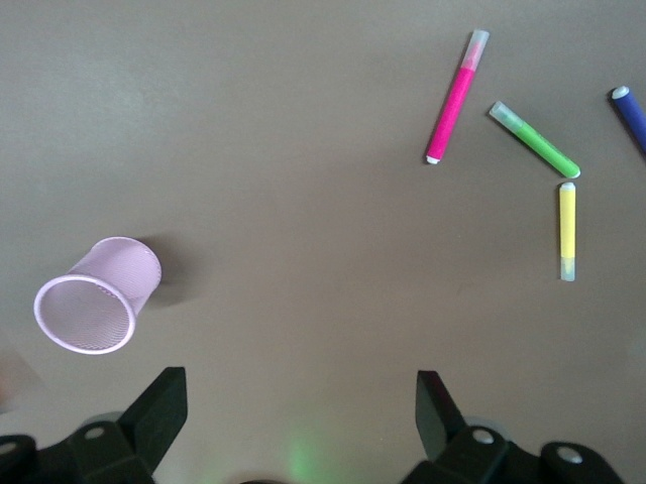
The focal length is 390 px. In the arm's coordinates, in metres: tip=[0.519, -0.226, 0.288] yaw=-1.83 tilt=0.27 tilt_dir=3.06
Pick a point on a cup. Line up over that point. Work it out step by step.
Cup: at (96, 296)
Going straight down, the gripper lands at: (302, 209)
Error right in the picture ≈ -0.241 m
Error up in the picture ≈ -0.092 m
Picture right, in the arm's axes = (cos(yaw), sin(yaw)) = (cos(-1.83), sin(-1.83)) = (-0.256, -0.967)
Picture up, in the arm's axes = (-sin(yaw), cos(yaw)) = (0.967, -0.256)
Move = error right × picture right + error up × picture up = -0.241 × (-0.256, -0.967) + (-0.092) × (0.967, -0.256) = (-0.027, 0.257) m
Goal = tip + move = (0.519, -0.226) + (-0.027, 0.257) = (0.492, 0.031) m
Length of the move = √((-0.027)² + 0.257²) = 0.258 m
Already lined up (within 0.02 m)? 0.258 ≥ 0.02, so no
